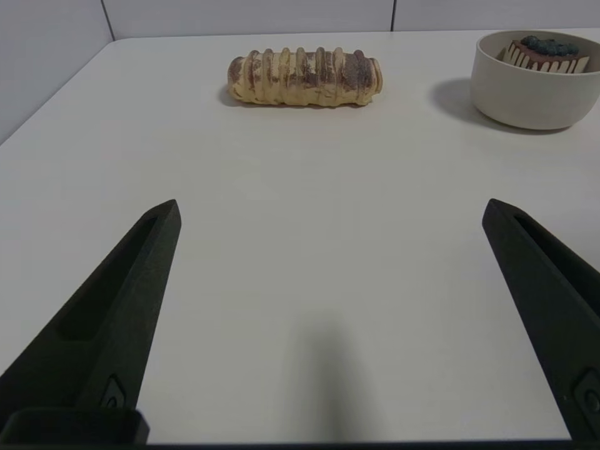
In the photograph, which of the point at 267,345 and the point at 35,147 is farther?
the point at 35,147

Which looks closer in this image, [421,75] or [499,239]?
[499,239]

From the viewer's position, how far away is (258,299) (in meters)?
0.229

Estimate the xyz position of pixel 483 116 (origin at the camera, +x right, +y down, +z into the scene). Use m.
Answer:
(0.174, -0.103, 0.382)

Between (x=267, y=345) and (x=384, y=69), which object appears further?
(x=384, y=69)

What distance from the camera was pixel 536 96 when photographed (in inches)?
12.92

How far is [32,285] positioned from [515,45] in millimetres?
437

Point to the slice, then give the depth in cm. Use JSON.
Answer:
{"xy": [545, 55], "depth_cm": 34.4}

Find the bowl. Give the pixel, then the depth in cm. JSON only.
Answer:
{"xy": [532, 94], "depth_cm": 32.9}

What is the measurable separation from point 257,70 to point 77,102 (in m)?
0.207

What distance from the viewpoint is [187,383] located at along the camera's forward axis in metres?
0.194

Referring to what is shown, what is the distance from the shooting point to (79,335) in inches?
3.00

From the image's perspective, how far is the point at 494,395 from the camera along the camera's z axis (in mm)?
185

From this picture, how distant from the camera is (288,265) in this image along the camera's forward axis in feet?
0.814

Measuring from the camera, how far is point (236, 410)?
184 millimetres

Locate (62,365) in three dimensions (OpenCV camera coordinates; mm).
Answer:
(-41, 24, 69)

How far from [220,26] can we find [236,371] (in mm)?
540

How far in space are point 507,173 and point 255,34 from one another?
1.424 feet

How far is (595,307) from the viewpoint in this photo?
0.273 feet
